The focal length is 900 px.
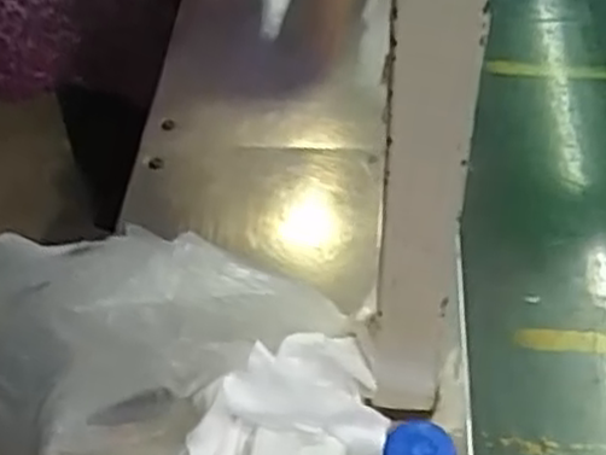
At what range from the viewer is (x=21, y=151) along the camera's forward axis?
1.754 meters

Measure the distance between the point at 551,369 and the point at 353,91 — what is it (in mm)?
341

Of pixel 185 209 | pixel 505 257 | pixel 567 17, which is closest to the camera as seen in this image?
pixel 505 257

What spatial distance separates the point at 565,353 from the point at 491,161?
215 millimetres

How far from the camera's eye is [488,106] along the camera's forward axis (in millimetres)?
845

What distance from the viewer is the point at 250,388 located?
51.4 cm

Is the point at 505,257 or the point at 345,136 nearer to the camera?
the point at 505,257

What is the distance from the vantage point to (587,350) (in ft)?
2.129

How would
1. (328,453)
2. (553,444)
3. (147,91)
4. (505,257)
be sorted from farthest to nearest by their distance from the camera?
1. (147,91)
2. (505,257)
3. (553,444)
4. (328,453)

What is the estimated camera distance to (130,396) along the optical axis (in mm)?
575

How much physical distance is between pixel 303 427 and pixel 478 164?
363 millimetres

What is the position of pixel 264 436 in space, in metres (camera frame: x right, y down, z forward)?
(-0.021, 0.119, 0.511)

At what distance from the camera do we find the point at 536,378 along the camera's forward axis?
2.072 ft

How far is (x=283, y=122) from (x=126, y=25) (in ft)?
1.566

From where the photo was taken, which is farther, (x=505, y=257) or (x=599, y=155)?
(x=599, y=155)

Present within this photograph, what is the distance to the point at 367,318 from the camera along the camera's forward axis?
56.5 cm

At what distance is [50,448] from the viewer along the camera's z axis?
57.6 centimetres

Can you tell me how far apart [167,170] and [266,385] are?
328mm

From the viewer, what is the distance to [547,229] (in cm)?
74.3

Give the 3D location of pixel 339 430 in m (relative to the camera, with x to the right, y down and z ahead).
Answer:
(0.022, 0.120, 0.527)

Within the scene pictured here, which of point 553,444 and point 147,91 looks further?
point 147,91

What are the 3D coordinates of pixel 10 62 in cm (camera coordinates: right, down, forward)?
(-38.4, -21.6, 126.9)

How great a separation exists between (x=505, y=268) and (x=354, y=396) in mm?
216
